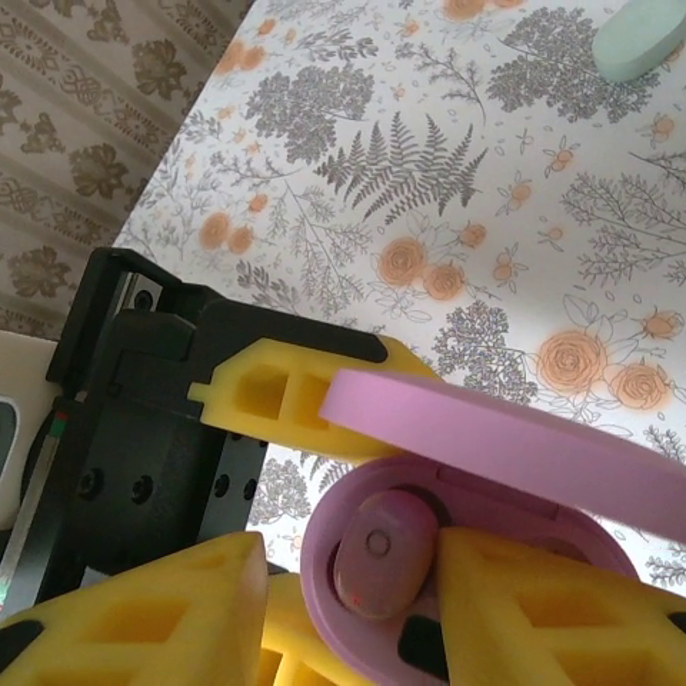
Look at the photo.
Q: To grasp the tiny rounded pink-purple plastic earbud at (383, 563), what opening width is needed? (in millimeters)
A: My estimate is 15 mm.
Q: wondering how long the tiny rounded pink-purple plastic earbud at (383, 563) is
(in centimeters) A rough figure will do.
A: 2 cm, roughly.
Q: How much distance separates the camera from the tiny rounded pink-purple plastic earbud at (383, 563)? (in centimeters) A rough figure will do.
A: Looks like 9 cm.
